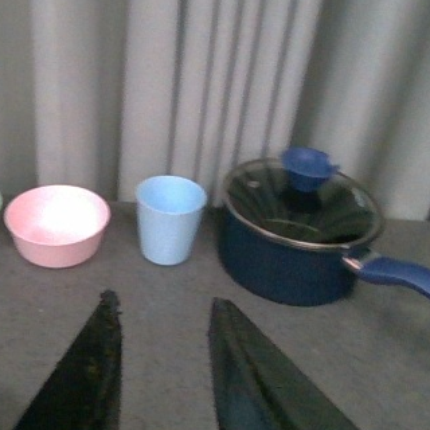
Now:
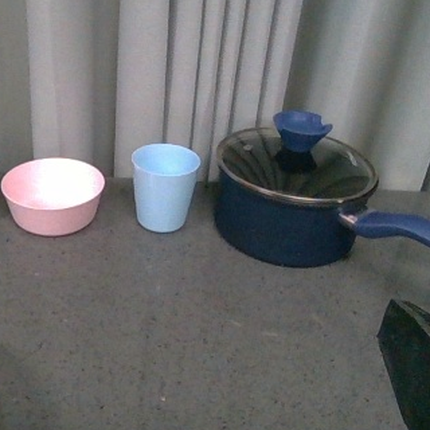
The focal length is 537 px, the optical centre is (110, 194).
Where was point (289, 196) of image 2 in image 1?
[294, 241]
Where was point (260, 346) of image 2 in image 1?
hidden
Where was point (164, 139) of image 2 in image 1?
[170, 163]
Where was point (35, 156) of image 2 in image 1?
[39, 181]
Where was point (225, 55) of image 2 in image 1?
[232, 86]
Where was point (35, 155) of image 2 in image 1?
[39, 178]
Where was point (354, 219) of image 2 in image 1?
[357, 264]
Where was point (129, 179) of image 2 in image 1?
[133, 205]
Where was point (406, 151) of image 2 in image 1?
[412, 181]
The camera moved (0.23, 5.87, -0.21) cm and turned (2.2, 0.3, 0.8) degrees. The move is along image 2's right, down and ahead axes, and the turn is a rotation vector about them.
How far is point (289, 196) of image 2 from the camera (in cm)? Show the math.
In image 1: (294, 241)
Lens distortion: small
Without the rotation = (294, 241) rotated by (-2.2, -0.3, -0.8) degrees = (292, 259)
Disparity in y = 259 - 196 = 63 px
Pixels from centre = 259 - 194 = 65 px
Depth = (focal length * move down - pixels from centre * move ahead) / disparity = (537 * 5.87 - 65 * (-0.21)) / 63 = (3152.19 - (-13.65)) / 63 = 3165.84 / 63 = 50.3 cm
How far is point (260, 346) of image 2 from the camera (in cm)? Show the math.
In image 1: hidden, so can't triangulate
Depth ≈ 45.7 cm
